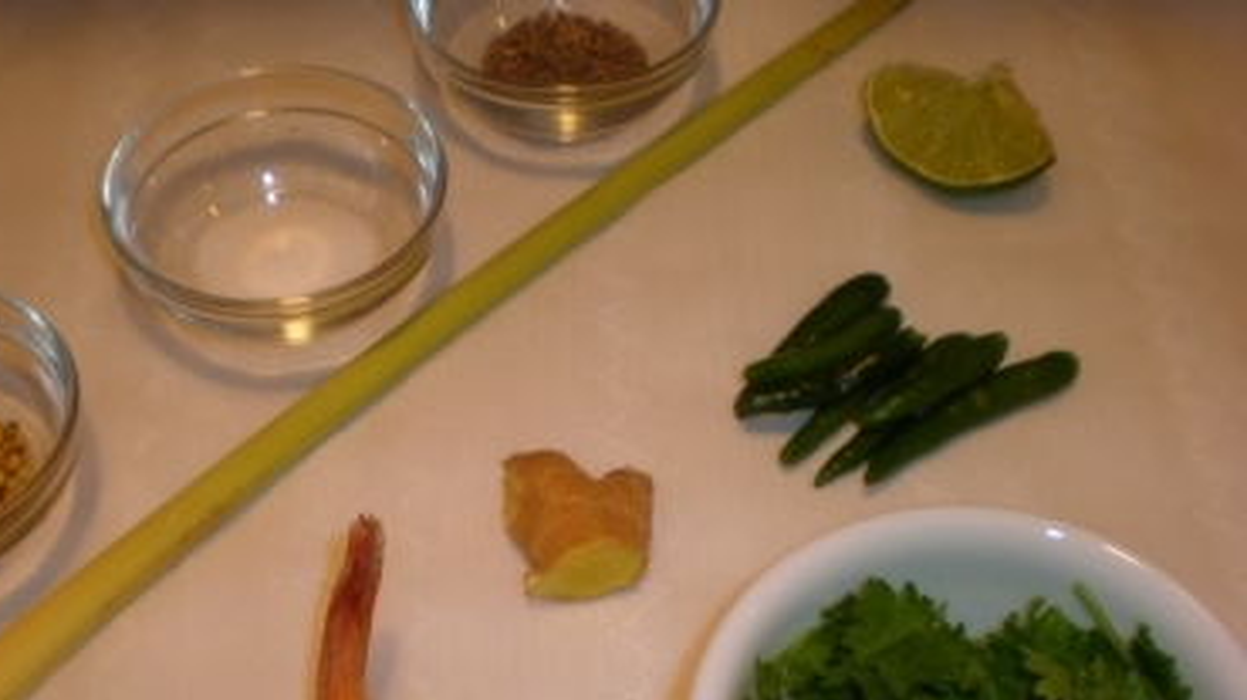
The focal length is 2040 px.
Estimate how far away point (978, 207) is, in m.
0.44
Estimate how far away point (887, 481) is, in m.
0.40
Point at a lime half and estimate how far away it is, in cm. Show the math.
Pixel: (958, 126)
Edge pixels: (863, 96), (1052, 157)
Size in pixels = √((1052 − 863)² + (157 − 96)²) = 199 px
Actual size ≈ 4.2 cm
Distance from the camera = focal length × actual size ÷ size in pixels = 2040 × 4.2 ÷ 199 = 43.1 cm
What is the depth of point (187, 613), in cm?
39.0
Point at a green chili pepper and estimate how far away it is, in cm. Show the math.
Pixel: (971, 410)
Edge pixels: (866, 471), (1076, 356)
Size in pixels = √((1076 − 866)² + (471 − 356)²) = 239 px
Actual size ≈ 4.7 cm
Distance from the camera = focal length × actual size ÷ size in pixels = 2040 × 4.7 ÷ 239 = 40.1 cm
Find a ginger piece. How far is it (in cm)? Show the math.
Pixel: (576, 525)
Edge pixels: (505, 468), (640, 573)
Size in pixels = √((640 − 505)² + (573 − 468)²) = 171 px
Actual size ≈ 3.2 cm
Distance from the camera = focal length × actual size ÷ size in pixels = 2040 × 3.2 ÷ 171 = 38.2 cm
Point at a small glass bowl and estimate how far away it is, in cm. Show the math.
Pixel: (275, 201)
Edge pixels: (106, 228), (447, 177)
Size in pixels = √((447 − 106)² + (228 − 177)²) = 345 px
Actual size ≈ 7.6 cm
Distance from the camera = focal length × actual size ÷ size in pixels = 2040 × 7.6 ÷ 345 = 44.9 cm
